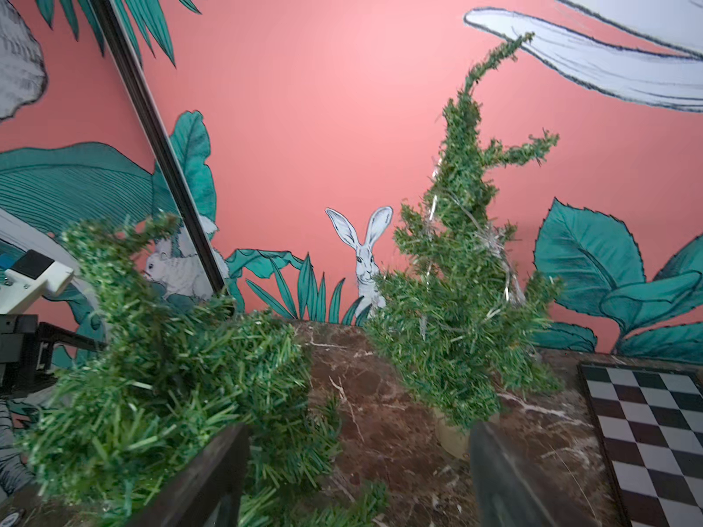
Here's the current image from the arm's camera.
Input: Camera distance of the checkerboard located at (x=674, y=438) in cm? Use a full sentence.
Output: The checkerboard located at (x=674, y=438) lies at roughly 36.3 centimeters from the camera.
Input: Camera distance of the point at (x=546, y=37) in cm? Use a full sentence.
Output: The point at (x=546, y=37) lies at roughly 43.6 centimeters from the camera.
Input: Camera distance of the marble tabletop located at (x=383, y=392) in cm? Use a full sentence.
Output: The marble tabletop located at (x=383, y=392) lies at roughly 55.8 centimeters from the camera.
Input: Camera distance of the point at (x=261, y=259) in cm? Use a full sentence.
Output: The point at (x=261, y=259) lies at roughly 85.9 centimeters from the camera.
